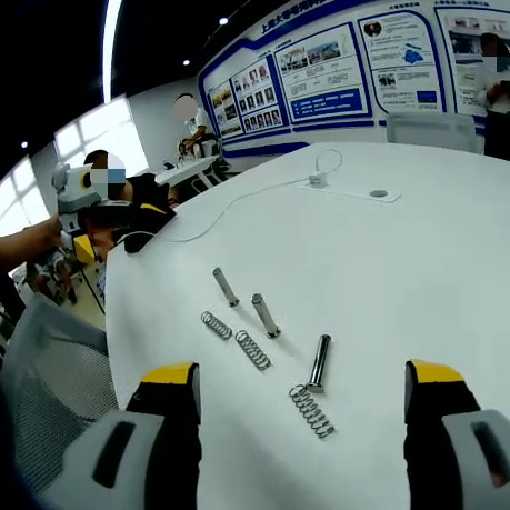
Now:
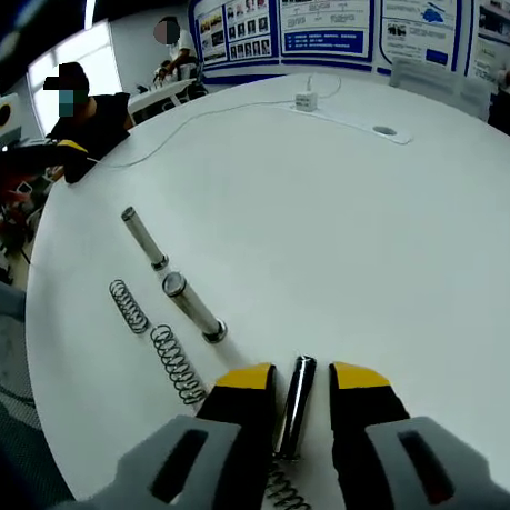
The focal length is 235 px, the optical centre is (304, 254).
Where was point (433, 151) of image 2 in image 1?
[415, 201]
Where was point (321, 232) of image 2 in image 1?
[332, 274]
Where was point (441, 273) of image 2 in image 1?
[409, 285]
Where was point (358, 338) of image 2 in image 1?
[354, 325]
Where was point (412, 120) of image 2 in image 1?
[402, 176]
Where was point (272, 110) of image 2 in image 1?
[293, 190]
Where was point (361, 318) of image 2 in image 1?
[356, 315]
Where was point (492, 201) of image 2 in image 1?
[461, 227]
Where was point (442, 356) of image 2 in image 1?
[409, 330]
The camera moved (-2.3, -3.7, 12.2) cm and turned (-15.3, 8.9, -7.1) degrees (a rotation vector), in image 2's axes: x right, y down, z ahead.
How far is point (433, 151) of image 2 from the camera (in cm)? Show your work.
Match in image 1: (415, 201)
Lens distortion: too large to triangulate
Estimated depth ~ 30.0 cm
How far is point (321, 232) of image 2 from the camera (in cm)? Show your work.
Match in image 1: (332, 274)
Lens distortion: small
Corrected for the turn = (332, 274) rotated by (15.3, -8.9, 7.1) degrees = (297, 212)
Parallax in x = 297 - 321 = -24 px
Pixels from centre = 297 - 304 = -7 px
Depth = (focal length * move right - pixels from centre * move ahead) / parallax = (235 * (-2.3) - (-7) * 12.2) / (-24) = (-540.5 - (-85.4)) / (-24) = -455.1 / (-24) = 19.0 cm
